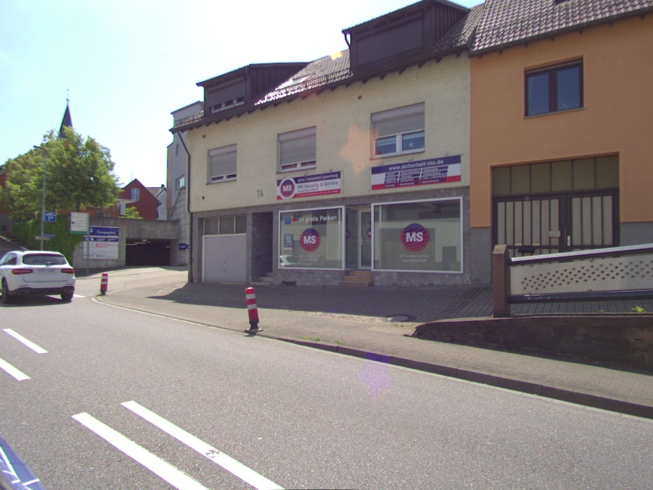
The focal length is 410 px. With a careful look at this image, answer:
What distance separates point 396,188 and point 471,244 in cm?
284

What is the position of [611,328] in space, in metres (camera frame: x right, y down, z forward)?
(3.65, 1.04, 5.27)

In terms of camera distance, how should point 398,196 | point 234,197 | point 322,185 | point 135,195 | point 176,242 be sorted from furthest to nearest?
point 135,195, point 176,242, point 234,197, point 322,185, point 398,196

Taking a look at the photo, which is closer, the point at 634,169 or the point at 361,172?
the point at 634,169

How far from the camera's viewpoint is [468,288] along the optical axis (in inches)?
460

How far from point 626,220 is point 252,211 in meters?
12.2

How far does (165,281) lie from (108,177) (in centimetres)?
1505

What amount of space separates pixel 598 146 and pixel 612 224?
1.87 metres

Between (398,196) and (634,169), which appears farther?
(398,196)

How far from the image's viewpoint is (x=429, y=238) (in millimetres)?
12417

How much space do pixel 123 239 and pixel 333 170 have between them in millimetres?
22709

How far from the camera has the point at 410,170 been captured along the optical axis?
12614 mm

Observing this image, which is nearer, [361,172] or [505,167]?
[505,167]

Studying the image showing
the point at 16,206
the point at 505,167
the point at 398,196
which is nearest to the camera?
the point at 505,167

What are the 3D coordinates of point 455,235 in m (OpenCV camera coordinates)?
(3.77, -0.28, 11.99)

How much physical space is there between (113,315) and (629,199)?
529 inches

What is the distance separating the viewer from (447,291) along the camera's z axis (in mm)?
11851

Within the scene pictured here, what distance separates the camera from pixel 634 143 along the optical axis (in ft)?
31.5

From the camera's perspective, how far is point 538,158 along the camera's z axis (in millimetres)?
10665

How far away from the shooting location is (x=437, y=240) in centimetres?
1234

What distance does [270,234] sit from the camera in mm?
17447

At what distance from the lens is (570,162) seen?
10487mm

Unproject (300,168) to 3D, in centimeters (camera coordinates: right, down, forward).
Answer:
(-98, -278, 1532)
